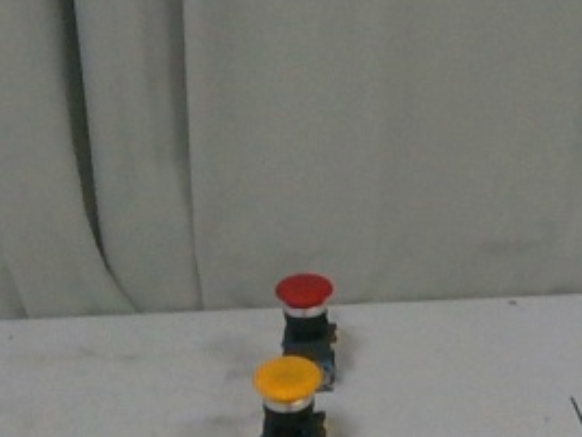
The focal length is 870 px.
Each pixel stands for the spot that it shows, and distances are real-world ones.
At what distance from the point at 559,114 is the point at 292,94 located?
7.35 inches

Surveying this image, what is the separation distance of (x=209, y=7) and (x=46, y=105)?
129 millimetres

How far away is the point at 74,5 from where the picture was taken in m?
0.590

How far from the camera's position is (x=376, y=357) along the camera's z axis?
619 millimetres

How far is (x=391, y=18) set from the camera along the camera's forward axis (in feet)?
1.894

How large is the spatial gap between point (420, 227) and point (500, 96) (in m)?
0.114

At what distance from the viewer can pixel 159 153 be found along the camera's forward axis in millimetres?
623

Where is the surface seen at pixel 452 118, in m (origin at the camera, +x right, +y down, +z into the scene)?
(0.113, -0.068, 0.609)

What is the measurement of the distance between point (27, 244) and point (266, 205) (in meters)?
0.181

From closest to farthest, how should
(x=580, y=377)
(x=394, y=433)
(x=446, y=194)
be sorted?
1. (x=394, y=433)
2. (x=580, y=377)
3. (x=446, y=194)

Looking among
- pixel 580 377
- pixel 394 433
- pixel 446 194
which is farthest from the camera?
pixel 446 194

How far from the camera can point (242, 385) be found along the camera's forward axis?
0.597 m

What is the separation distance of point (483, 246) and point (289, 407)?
10.25 inches

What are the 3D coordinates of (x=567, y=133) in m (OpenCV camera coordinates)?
(0.197, -0.059, 0.615)

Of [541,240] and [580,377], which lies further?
[541,240]

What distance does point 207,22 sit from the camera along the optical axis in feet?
1.889

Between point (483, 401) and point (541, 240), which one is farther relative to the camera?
point (541, 240)

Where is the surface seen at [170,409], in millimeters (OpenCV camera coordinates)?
(-81, 129, 575)

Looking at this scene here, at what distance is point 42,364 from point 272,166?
0.223m

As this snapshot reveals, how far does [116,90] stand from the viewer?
23.58 inches

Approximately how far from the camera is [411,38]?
583mm

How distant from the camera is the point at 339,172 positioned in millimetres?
629

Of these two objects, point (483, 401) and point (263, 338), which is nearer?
point (483, 401)
